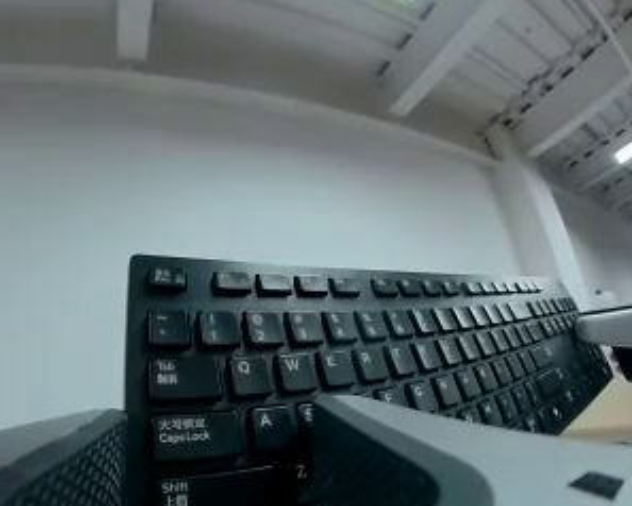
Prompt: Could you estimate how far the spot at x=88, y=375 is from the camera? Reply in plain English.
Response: Looking through the camera, the spot at x=88, y=375 is about 2.9 feet away.

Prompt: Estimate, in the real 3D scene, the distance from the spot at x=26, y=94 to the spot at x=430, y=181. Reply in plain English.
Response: From the spot at x=26, y=94 to the spot at x=430, y=181 it is 8.4 feet.

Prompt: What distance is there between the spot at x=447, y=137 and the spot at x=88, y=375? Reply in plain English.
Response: The distance of the spot at x=447, y=137 from the spot at x=88, y=375 is about 9.4 feet.

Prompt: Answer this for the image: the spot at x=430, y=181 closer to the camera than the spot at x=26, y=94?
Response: No.

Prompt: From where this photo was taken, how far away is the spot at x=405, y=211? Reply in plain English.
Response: In camera coordinates, the spot at x=405, y=211 has a depth of 6.7 feet.

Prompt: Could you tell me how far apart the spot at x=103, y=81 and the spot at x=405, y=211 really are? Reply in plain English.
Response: Measured point to point, the spot at x=103, y=81 and the spot at x=405, y=211 are 6.2 feet apart.

